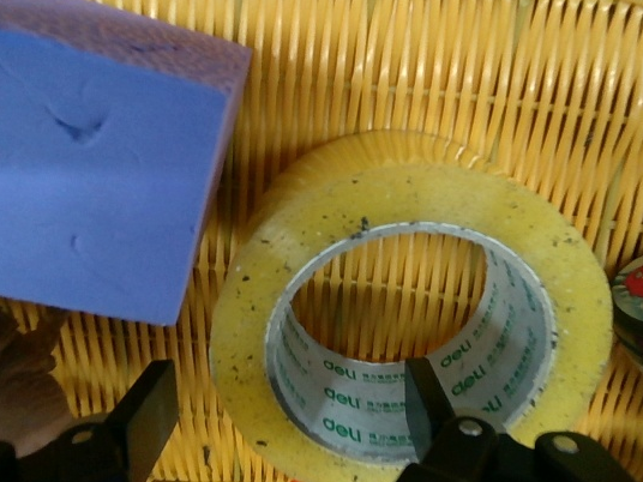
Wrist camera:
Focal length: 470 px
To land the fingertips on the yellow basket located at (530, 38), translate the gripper 3.0 inches to the right, 4.4 inches up and 0.3 inches back.
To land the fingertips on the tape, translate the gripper 0.4 inches to the right, 0.3 inches down and 0.4 inches back.
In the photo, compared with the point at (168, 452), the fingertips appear higher.
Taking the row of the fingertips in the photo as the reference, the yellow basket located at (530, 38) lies above it.
